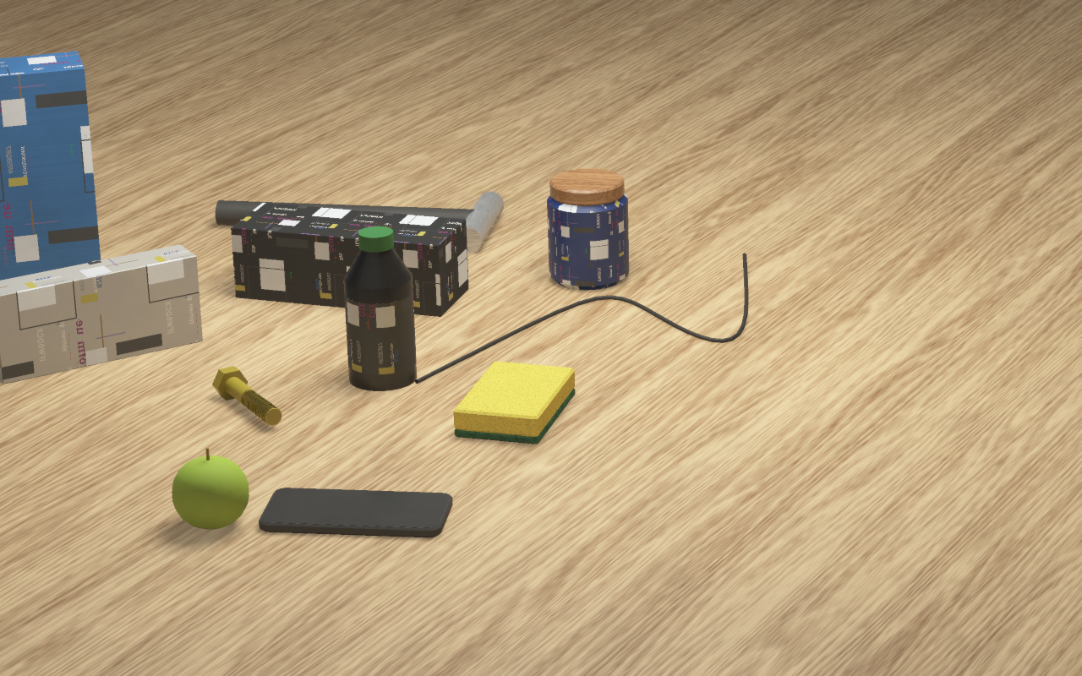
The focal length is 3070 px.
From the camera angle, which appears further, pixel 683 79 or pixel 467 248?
pixel 683 79

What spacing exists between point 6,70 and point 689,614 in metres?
0.97

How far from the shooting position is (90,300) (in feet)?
8.87

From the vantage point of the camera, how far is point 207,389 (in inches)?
104.87

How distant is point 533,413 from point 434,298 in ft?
1.01

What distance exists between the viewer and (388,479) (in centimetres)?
247.4

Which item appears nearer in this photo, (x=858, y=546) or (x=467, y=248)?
(x=858, y=546)

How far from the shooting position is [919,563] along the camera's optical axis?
2302 millimetres

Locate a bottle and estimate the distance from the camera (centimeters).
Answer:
[379,315], 262.4 centimeters

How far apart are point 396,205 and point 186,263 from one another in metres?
0.41

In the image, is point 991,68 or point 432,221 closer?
point 432,221

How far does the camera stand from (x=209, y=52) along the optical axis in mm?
3659

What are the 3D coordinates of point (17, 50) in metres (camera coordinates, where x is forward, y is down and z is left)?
(3.693, -0.347, 0.631)

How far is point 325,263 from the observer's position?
2.83 metres

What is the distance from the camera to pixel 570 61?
11.750 ft

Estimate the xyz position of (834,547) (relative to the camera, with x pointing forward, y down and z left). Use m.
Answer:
(2.330, 0.160, -0.223)

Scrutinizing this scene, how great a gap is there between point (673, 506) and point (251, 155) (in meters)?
1.02

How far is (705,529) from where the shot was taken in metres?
2.37

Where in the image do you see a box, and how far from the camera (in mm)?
(327, 247), 2824 mm
